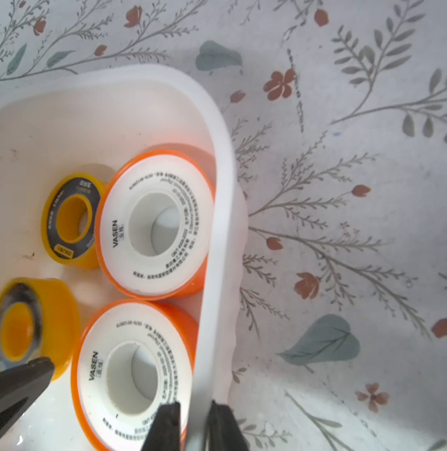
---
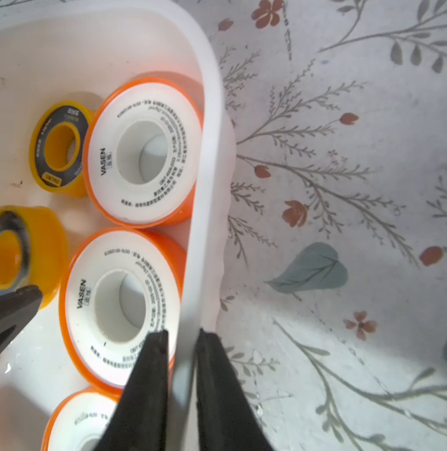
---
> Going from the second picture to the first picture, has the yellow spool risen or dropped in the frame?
Dropped
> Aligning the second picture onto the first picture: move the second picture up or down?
Down
